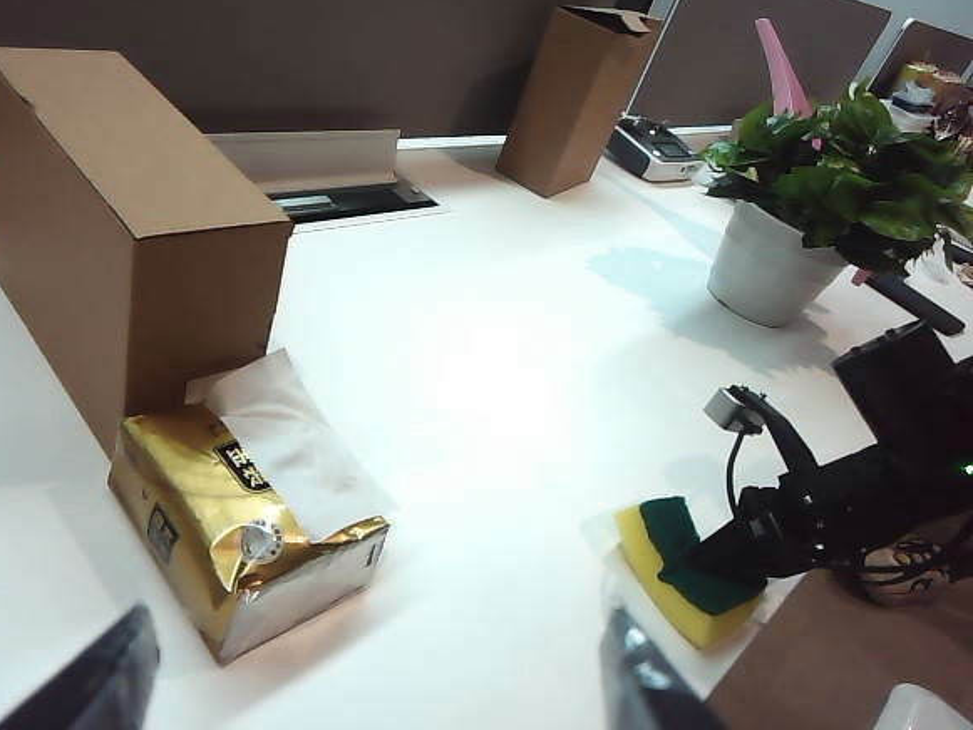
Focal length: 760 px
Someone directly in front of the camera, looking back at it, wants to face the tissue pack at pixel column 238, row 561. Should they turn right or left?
Right.
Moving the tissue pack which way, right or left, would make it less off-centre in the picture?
Right.
